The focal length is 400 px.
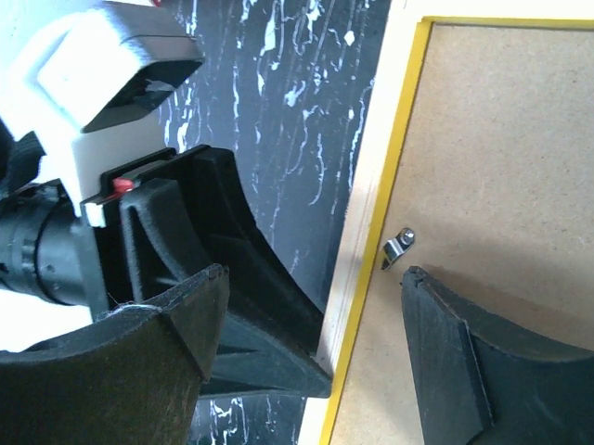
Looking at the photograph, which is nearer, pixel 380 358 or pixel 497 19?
pixel 497 19

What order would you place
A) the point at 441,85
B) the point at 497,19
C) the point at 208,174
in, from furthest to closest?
the point at 208,174 → the point at 441,85 → the point at 497,19

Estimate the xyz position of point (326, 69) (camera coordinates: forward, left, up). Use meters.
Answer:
(0.207, -0.015, 0.079)

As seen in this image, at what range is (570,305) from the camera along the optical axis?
0.344ft

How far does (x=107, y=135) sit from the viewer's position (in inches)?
6.32

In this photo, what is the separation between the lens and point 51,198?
0.636 ft

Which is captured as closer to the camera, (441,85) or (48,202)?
(441,85)

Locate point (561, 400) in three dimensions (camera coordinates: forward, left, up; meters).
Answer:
(0.047, -0.033, -0.023)

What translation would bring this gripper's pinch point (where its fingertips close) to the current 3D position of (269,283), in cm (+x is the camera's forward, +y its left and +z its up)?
(4.9, 1.9, -1.1)

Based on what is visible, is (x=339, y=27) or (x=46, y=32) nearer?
(x=46, y=32)

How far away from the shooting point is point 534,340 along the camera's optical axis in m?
0.07

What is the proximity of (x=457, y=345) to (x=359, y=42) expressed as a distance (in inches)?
5.92

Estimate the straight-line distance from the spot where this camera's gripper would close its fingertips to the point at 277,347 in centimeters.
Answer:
4.9

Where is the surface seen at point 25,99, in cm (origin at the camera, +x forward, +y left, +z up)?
(14.5, 9.2, 4.2)

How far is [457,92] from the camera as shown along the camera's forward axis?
0.13m

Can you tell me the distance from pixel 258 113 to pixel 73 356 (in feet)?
0.74

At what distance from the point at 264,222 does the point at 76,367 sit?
0.21 metres

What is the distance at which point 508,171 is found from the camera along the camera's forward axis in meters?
0.12

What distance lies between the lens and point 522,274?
11.6 centimetres

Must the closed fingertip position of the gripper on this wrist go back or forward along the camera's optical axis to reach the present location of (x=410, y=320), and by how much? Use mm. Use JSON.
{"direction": "back", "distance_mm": 19}

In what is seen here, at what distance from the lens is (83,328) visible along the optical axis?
86 millimetres

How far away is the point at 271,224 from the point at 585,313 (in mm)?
192

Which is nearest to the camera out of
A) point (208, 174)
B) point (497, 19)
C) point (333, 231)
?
point (497, 19)

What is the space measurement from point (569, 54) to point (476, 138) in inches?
1.33

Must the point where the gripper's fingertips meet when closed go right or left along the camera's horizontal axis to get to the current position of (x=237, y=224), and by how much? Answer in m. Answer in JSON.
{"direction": "left", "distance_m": 0.034}

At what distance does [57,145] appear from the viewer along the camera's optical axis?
148 mm

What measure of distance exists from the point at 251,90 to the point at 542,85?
20.5cm
